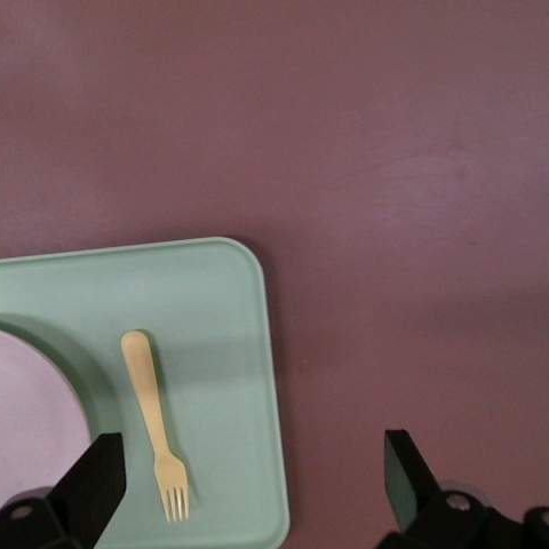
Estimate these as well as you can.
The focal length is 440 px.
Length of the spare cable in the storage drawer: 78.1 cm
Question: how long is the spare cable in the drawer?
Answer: The spare cable is 78.1 cm long.

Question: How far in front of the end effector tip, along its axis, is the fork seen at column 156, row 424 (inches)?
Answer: Approximately 7.2 inches

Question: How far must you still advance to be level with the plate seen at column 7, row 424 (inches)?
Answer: Approximately 7.4 inches

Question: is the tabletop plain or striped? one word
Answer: Plain

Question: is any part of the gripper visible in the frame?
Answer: Yes, at the bottom.

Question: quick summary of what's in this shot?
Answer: A green tray holding a pale yellow fork and a pinkish round plate sits on a reddish-brown surface, with black gripper fingers at the bottom edge.

